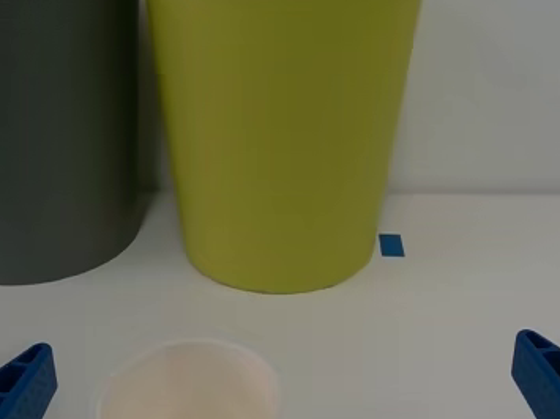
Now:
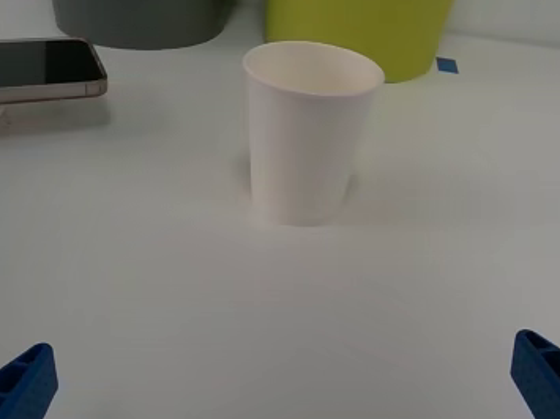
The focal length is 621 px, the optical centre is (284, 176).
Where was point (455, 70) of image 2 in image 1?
[399, 251]
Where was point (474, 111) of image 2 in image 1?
[424, 317]
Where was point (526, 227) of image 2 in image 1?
out of view
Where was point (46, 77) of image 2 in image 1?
out of view
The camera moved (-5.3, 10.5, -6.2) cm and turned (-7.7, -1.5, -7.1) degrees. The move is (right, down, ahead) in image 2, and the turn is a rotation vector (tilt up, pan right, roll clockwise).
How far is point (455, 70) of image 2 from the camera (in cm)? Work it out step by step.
Match in image 1: (399, 251)
Lens distortion: small
Without the rotation = (399, 251) rotated by (7.7, 1.5, 7.1) degrees = (410, 182)
Shift in y = 182 − 70 = 112 px
Pixels from centre = 182 − 176 = 6 px
Depth = (focal length × move down − pixels from centre × move ahead) ÷ shift = (621 × 10.5 − 6 × (-6.2)) ÷ 112 = (6520.5 − (-37.2)) ÷ 112 = 6557.7 ÷ 112 = 58.6 cm
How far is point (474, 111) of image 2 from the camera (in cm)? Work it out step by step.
Match in image 1: (424, 317)
Lens distortion: small
Without the rotation = (424, 317) rotated by (7.7, 1.5, 7.1) degrees = (425, 249)
Shift in y = 249 − 111 = 138 px
Pixels from centre = 249 − 176 = 73 px
Depth = (focal length × move down − pixels from centre × move ahead) ÷ shift = (621 × 10.5 − 73 × (-6.2)) ÷ 138 = (6520.5 − (-452.6)) ÷ 138 = 6973.1 ÷ 138 = 50.5 cm
